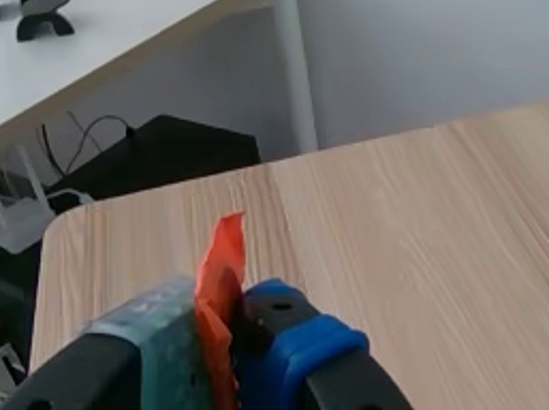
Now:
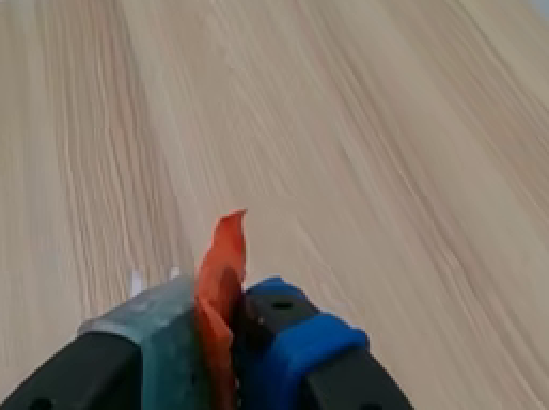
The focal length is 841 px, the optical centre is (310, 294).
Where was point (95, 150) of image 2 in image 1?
hidden
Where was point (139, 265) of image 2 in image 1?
out of view
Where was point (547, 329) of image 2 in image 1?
out of view
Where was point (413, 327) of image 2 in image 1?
out of view
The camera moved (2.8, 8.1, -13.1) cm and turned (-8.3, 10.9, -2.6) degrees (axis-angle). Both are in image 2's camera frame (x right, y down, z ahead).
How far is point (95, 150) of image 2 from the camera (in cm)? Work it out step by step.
Same point in image 1: hidden, so can't triangulate
Depth: about 67.1 cm
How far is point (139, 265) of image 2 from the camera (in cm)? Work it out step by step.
Same point in image 1: out of view, so can't triangulate
Depth: about 58.7 cm
